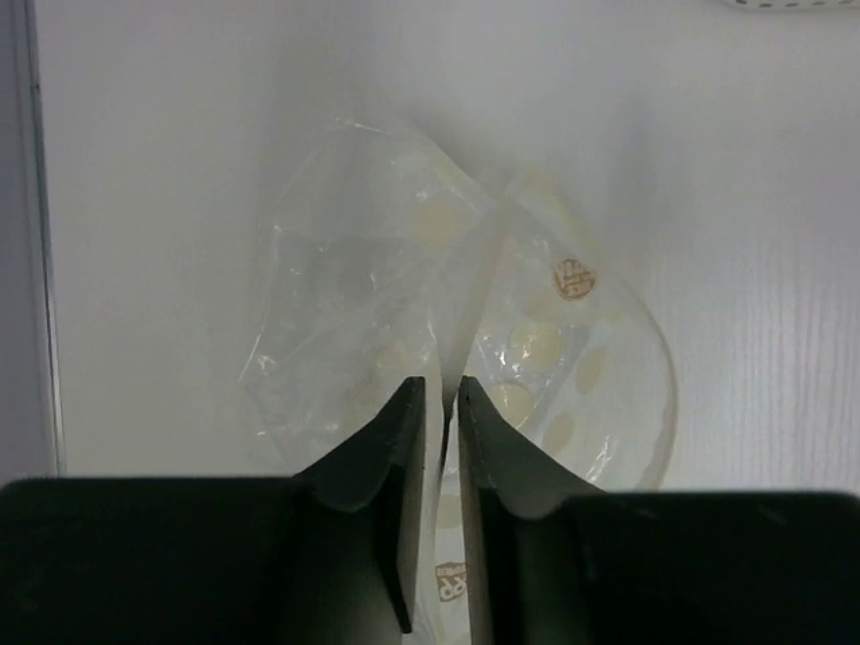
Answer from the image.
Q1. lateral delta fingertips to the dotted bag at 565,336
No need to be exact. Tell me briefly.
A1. Probably 7 cm right.

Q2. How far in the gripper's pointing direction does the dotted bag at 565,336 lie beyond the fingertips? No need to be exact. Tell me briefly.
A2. 11 cm from the fingertips.

